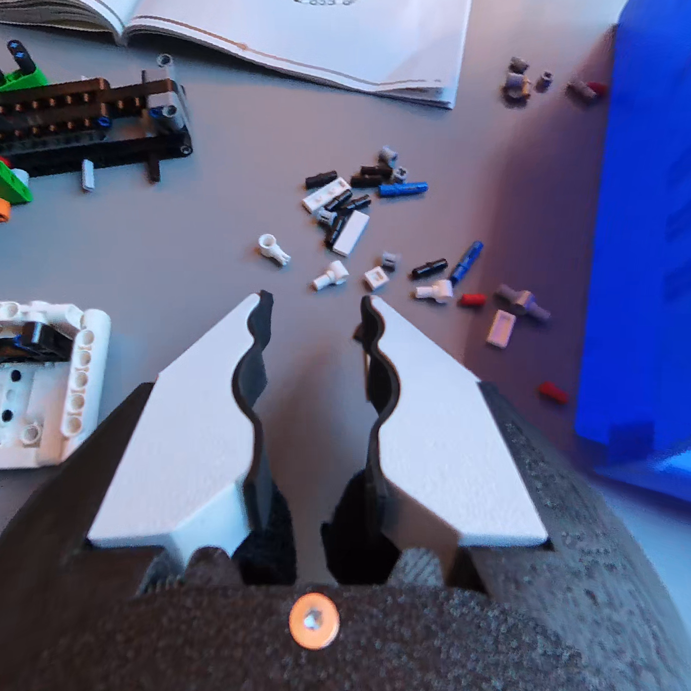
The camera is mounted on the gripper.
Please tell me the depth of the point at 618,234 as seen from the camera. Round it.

Around 0.18 metres

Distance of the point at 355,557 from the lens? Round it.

Around 0.15 metres

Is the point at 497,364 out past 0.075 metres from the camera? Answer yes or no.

Yes

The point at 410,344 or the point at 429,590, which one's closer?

The point at 429,590

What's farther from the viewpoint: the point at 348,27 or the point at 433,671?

The point at 348,27

